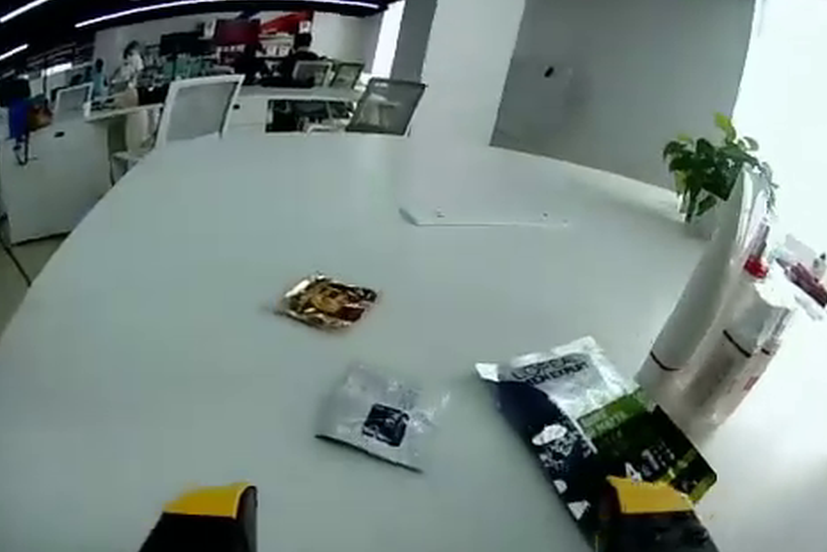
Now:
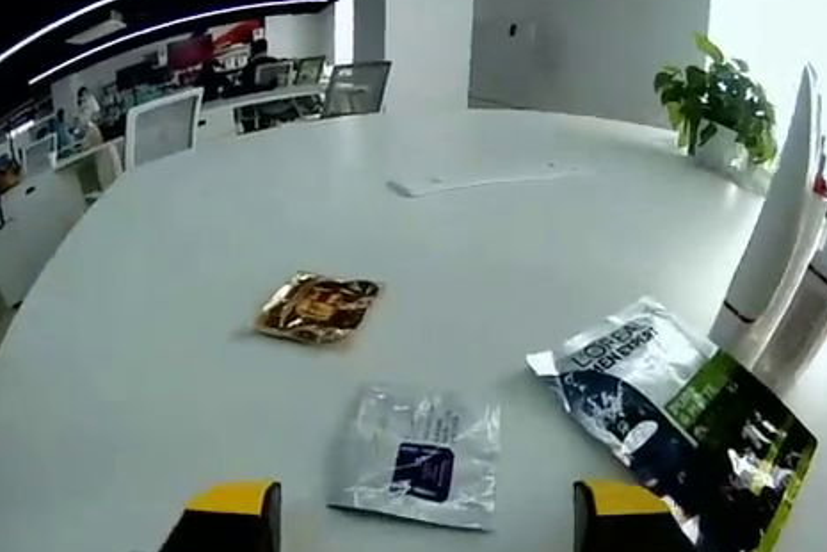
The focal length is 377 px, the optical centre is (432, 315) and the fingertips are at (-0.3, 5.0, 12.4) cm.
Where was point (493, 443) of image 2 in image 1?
[439, 419]
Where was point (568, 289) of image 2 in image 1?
[529, 322]
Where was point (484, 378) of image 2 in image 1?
[443, 373]
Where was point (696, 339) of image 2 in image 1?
[620, 376]
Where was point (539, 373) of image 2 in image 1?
[483, 377]
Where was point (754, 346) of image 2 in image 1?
[677, 391]
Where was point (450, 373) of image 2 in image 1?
[419, 365]
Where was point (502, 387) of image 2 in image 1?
[455, 382]
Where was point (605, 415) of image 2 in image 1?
[527, 417]
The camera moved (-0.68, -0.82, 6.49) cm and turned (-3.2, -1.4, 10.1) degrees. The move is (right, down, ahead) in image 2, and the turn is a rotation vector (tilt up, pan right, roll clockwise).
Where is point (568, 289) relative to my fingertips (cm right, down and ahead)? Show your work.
Same point in image 1: (529, 322)
Lens distortion: too large to triangulate
Estimated depth ≈ 23.6 cm
Right of the camera ≈ 9.0 cm
Down from the camera ≈ -1.7 cm
From the fingertips = (right, down, depth) - fingertips = (9.0, -1.7, 23.6) - (-0.3, 5.0, 12.4) = (9.3, -6.7, 11.2) cm
Would closing now pinch that exact spot? no
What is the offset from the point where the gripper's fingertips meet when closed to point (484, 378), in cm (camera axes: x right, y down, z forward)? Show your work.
Same point in image 1: (443, 373)
Lens distortion: small
Corrected for the turn = (443, 373) rotated by (3.2, 1.4, -10.1) degrees = (460, 348)
Parallax in y = 348 - 378 = -30 px
Pixels from centre = 348 - 315 = 33 px
Depth = (focal length * move down - pixels from centre * move ahead) / parallax = (377 * (-0.82) - 33 * 6.49) / (-30) = (-309.14 - 214.17) / (-30) = -523.31 / (-30) = 17.4 cm
Right of the camera = (x - centre x) * depth / focal length = (484 - 432) * 17.4 / 377 = 2.4 cm
Down from the camera = (y - centre y) * depth / focal length = (378 - 315) * 17.4 / 377 = 2.9 cm
From the fingertips = (right, down, depth) - fingertips = (2.4, 2.9, 17.4) - (-0.3, 5.0, 12.4) = (2.7, -2.1, 5.0) cm
Would closing now pinch that exact spot? no
